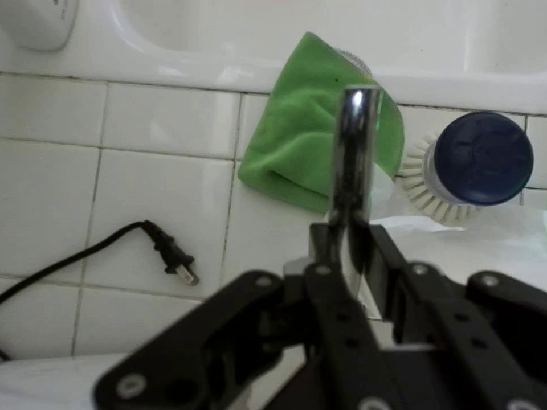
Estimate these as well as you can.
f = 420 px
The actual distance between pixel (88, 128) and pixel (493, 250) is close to 329 mm.
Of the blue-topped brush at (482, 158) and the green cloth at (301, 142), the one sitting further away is the green cloth.
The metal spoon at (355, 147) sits 170 mm from the camera.
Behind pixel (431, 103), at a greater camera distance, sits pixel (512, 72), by 113 mm.
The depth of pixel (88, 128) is 345 mm.
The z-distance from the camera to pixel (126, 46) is 350 mm.
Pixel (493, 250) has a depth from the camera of 302 mm.
